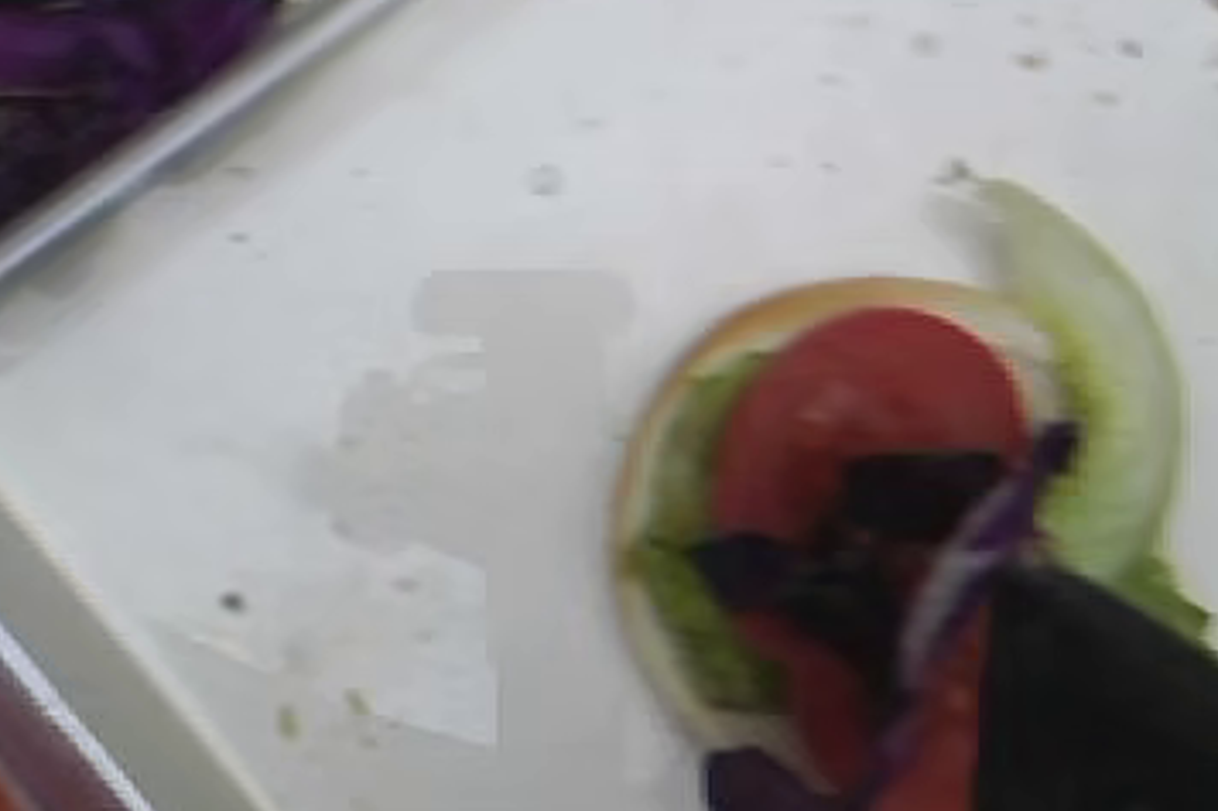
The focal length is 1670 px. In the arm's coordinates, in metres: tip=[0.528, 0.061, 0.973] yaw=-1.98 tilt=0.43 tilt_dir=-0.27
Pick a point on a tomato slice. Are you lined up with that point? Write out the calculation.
Tomato slice: at (884, 378)
Spot straight below the gripper: (496, 513)
Error right in the image ≈ 0.064 m
Error up in the image ≈ 0.023 m
Image right, in the arm's axes = (cos(yaw), sin(yaw)) = (cos(-1.98), sin(-1.98)) = (-0.398, -0.917)
Image up, in the arm's axes = (-sin(yaw), cos(yaw)) = (0.917, -0.398)
Move = error right × image right + error up × image up = 0.064 × (-0.398, -0.917) + 0.023 × (0.917, -0.398) = (-0.004, -0.068) m
Target = tip + move = (0.528, 0.061) + (-0.004, -0.068) = (0.524, -0.007) m
Length of the move = √((-0.004)² + (-0.068)²) = 0.068 m
Lined up (within 0.02 m)? 0.068 ≥ 0.02, so no
